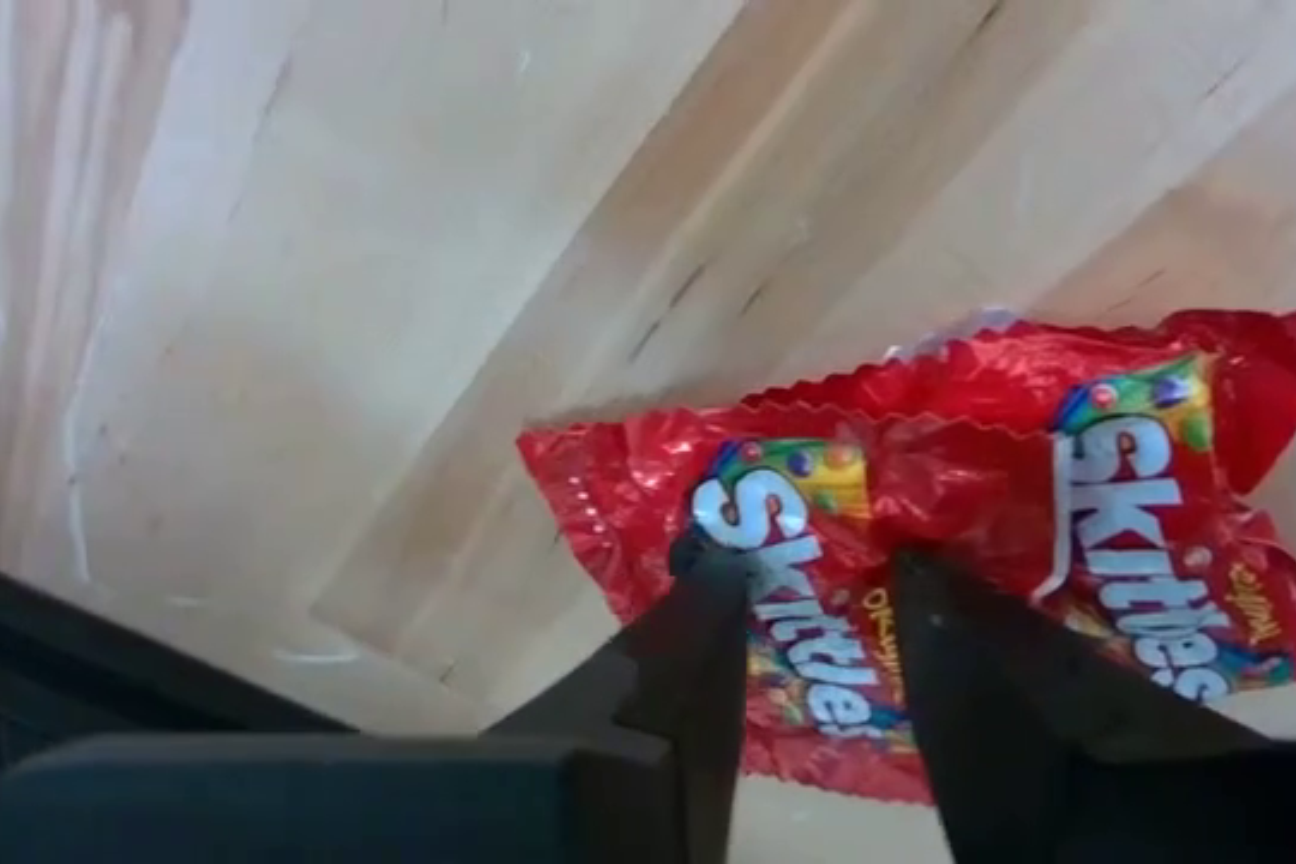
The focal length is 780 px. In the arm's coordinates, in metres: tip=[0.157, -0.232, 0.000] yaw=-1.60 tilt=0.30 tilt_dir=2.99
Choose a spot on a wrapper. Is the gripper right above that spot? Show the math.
Wrapper: at (817, 630)
Spot straight below the gripper: (824, 574)
Error right in the picture ≈ -0.002 m
Error up in the picture ≈ -0.002 m
Picture right, in the arm's axes = (cos(yaw), sin(yaw)) = (cos(-1.60), sin(-1.60)) = (-0.029, -1.000)
Picture up, in the arm's axes = (-sin(yaw), cos(yaw)) = (1.000, -0.029)
Move = error right · picture right + error up · picture up = -0.002 · (-0.029, -1.000) + (-0.002) · (1.000, -0.029) = (-0.002, 0.002) m
Goal = tip + move = (0.157, -0.232) + (-0.002, 0.002) = (0.155, -0.230) m
Length of the move = √((-0.002)² + 0.002²) = 0.003 m
Lined up (within 0.02 m)? 0.003 < 0.02, so yes
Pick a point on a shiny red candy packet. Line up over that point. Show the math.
Shiny red candy packet: at (1131, 529)
Spot straight below the gripper: (824, 574)
Error right in the picture ≈ 0.035 m
Error up in the picture ≈ 0.017 m
Picture right, in the arm's axes = (cos(yaw), sin(yaw)) = (cos(-1.60), sin(-1.60)) = (-0.029, -1.000)
Picture up, in the arm's axes = (-sin(yaw), cos(yaw)) = (1.000, -0.029)
Move = error right · picture right + error up · picture up = 0.035 · (-0.029, -1.000) + 0.017 · (1.000, -0.029) = (0.016, -0.035) m
Goal = tip + move = (0.157, -0.232) + (0.016, -0.035) = (0.173, -0.267) m
Length of the move = √(0.016² + (-0.035)²) = 0.038 m
Lined up before moving (within 0.02 m)? 0.038 ≥ 0.02, so no
